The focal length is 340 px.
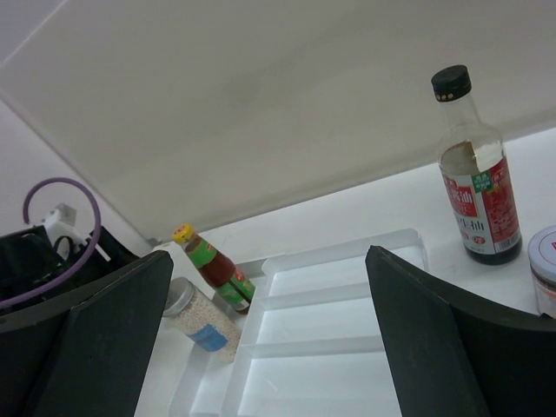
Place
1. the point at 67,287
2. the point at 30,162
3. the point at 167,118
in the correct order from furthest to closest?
the point at 30,162
the point at 167,118
the point at 67,287

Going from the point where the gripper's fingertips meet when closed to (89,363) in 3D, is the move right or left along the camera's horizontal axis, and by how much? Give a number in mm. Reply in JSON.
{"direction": "left", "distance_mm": 43}

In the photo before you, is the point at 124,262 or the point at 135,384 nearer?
the point at 135,384

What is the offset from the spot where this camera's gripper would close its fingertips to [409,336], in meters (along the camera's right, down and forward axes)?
(0.043, 0.018, -0.049)

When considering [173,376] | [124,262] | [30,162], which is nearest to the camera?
[124,262]

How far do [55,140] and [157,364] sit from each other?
24.17 inches

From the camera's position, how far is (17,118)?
81.4cm

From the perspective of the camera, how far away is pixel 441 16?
19.28 inches

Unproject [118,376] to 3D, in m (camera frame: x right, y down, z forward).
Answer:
(-0.048, 0.049, 0.101)

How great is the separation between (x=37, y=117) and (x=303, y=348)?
811 millimetres

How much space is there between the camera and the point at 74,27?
2.071ft

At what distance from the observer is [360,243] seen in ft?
1.745

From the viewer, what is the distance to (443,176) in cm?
37.3

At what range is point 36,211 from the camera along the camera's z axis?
0.801 metres

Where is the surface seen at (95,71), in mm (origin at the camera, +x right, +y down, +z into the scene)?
(-371, -283, 683)

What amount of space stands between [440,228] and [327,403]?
290mm

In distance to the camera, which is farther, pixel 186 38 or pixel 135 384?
pixel 186 38

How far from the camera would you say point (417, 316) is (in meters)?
0.094

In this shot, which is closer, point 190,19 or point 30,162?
point 190,19

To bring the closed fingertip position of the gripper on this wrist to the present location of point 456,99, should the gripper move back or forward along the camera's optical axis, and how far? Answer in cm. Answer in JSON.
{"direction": "forward", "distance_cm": 16.1}

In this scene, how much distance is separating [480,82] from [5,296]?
713 millimetres

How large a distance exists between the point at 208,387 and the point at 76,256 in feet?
0.882

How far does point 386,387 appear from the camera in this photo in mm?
382

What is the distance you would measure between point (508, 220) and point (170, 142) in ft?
2.147

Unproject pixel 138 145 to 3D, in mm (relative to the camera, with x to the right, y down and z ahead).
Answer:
(-329, -154, 794)

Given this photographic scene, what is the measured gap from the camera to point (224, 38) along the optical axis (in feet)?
1.908

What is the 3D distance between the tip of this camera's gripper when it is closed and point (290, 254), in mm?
438
